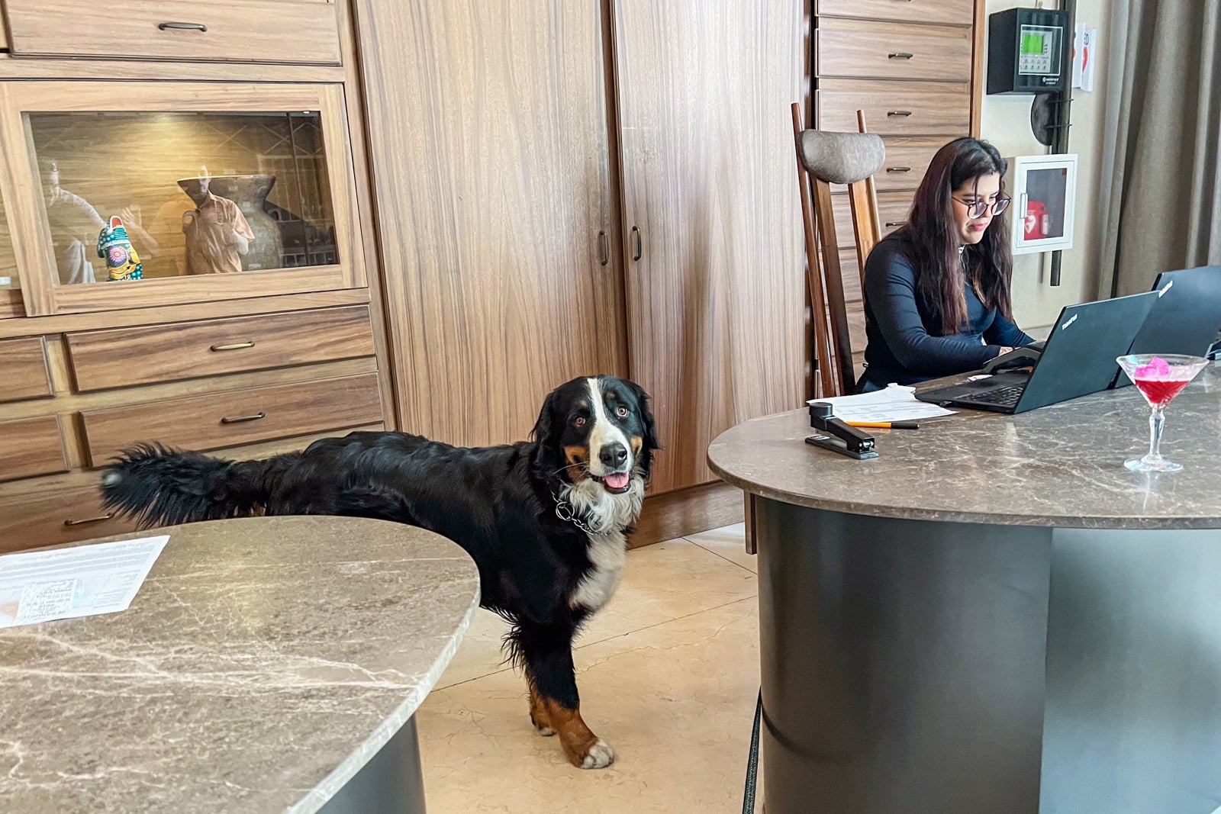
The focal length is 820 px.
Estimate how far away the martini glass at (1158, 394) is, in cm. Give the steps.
Edges: (1162, 354), (1162, 472)
True span ≈ 16.5 cm
Span in the image = 472 − 354 = 118 px
Distance from the camera = focal length × true span / span in the image = 820 × 16.5 / 118 = 114.7 cm
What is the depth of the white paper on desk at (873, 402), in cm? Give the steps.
Edges: (807, 402), (955, 412)
True span ≈ 28.9 cm
Span in the image = √((955 − 807)² + (412 − 402)²) = 148 px
Distance from the camera = focal length × true span / span in the image = 820 × 28.9 / 148 = 160.1 cm
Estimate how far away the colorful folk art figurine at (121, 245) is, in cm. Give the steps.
Edges: (111, 216), (139, 279)
True span ≈ 18.0 cm
Span in the image = √((139 − 111)² + (279 − 216)²) = 69 px
Distance from the camera = focal length × true span / span in the image = 820 × 18.0 / 69 = 213.9 cm
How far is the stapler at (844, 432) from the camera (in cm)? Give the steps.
Edges: (808, 402), (877, 456)
True span ≈ 14.3 cm
Span in the image = √((877 − 808)² + (456 − 402)²) = 88 px
Distance from the camera = focal length × true span / span in the image = 820 × 14.3 / 88 = 133.2 cm
